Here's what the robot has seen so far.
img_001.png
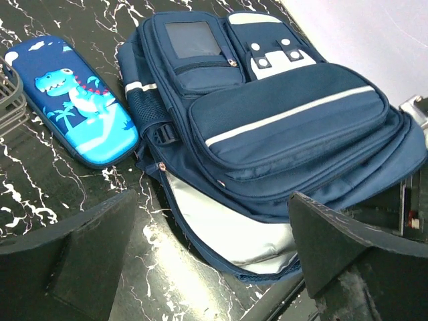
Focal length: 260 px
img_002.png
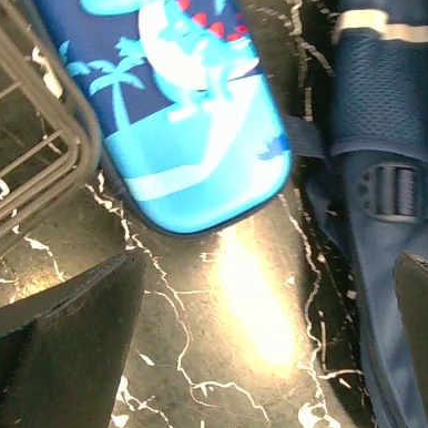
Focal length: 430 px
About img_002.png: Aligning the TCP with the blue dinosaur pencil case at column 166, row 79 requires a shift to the left.
